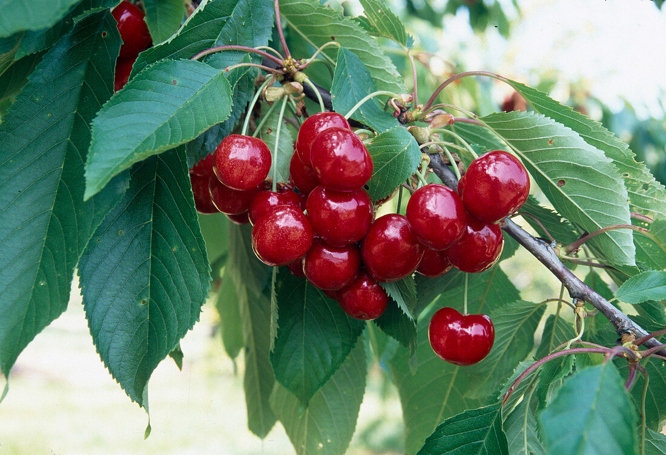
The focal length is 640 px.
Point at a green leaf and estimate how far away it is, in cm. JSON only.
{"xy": [145, 273], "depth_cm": 24.6}
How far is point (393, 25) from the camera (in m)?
0.317
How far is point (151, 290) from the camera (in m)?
0.245
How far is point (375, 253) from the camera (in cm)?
23.2
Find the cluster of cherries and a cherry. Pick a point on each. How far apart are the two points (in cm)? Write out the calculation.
Cluster of cherries: pixel (355, 229), depth ≈ 23.1 cm
Cherry: pixel (494, 186), depth ≈ 22.4 cm
Difference across the image ≈ 5.1 cm
Depth difference = 23.1 - 22.4 = 0.7 cm
Distance = √(difference across the image² + depth difference²) = √(5.1² + 0.7²) = 5.1 cm
